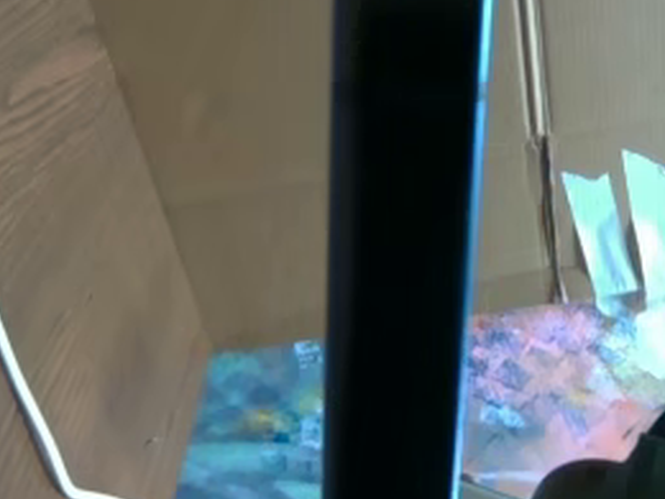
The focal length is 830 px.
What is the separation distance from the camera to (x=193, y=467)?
1172 millimetres

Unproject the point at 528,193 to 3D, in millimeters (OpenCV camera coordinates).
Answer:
(223, -63, 951)

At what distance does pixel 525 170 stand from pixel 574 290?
17.5 centimetres

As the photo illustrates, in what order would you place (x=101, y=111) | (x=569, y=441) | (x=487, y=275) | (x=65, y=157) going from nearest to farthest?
(x=65, y=157), (x=101, y=111), (x=487, y=275), (x=569, y=441)

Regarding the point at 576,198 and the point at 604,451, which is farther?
the point at 604,451

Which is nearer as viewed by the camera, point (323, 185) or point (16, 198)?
point (16, 198)

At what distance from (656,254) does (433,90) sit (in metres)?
1.006

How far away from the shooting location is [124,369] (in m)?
0.772

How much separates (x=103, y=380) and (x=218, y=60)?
1.181ft

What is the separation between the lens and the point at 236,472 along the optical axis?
3.872 feet

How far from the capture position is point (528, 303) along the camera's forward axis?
1.021 metres

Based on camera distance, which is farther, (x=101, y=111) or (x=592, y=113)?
(x=592, y=113)

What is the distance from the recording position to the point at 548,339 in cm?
104.5

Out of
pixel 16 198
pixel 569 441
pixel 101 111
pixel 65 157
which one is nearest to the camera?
pixel 16 198

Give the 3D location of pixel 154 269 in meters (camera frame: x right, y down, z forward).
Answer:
(-0.190, 0.023, 0.897)

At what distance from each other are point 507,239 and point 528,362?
18.3 cm

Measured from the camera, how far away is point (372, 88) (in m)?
0.053

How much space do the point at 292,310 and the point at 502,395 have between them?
303 mm

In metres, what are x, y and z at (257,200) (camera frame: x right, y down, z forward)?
(-0.086, -0.055, 0.963)

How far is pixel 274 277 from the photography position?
101.0 cm

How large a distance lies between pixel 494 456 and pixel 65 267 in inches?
27.19

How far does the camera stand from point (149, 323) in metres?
0.860

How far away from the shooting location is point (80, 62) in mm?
805
